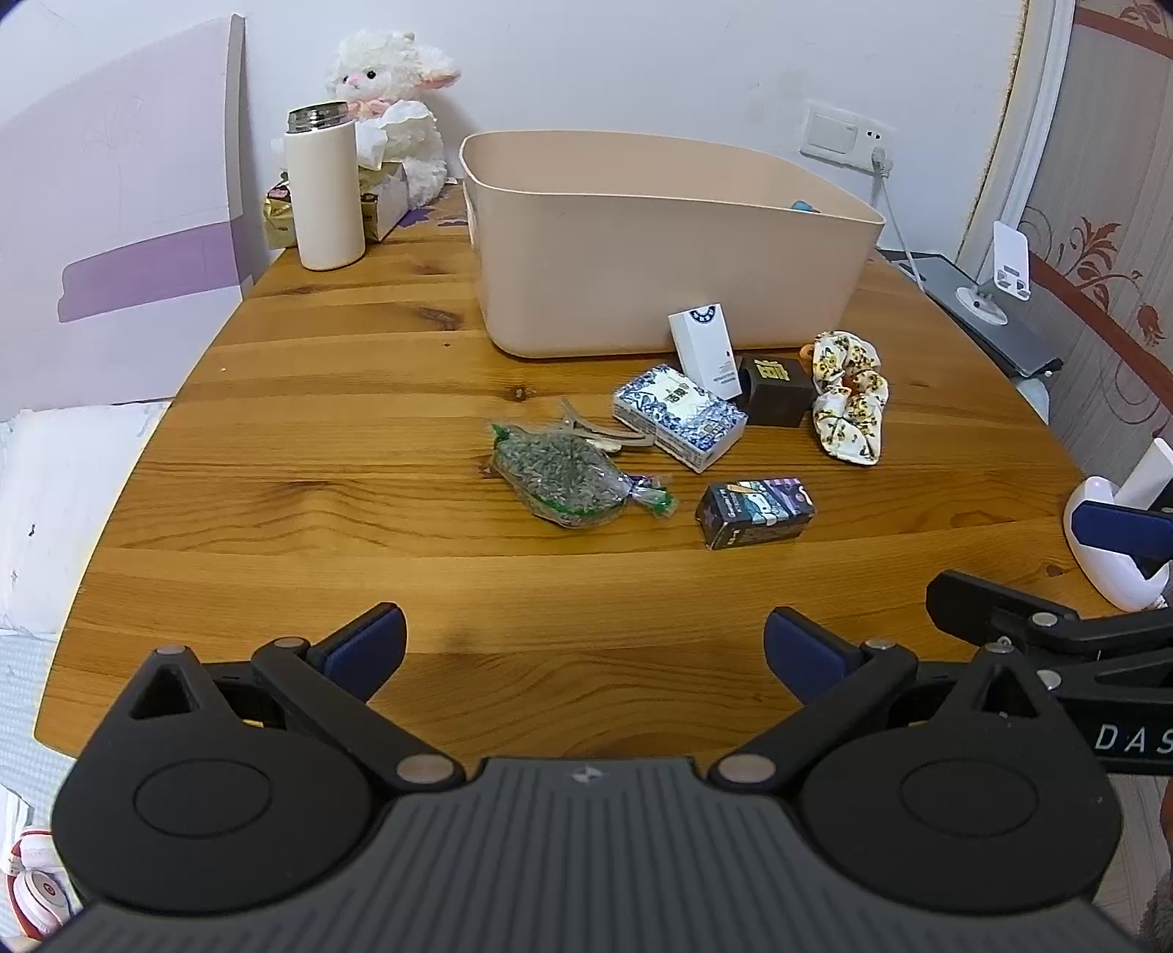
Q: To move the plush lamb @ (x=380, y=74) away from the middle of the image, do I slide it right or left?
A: Left
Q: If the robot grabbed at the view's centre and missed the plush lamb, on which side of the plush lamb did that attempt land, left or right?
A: Right
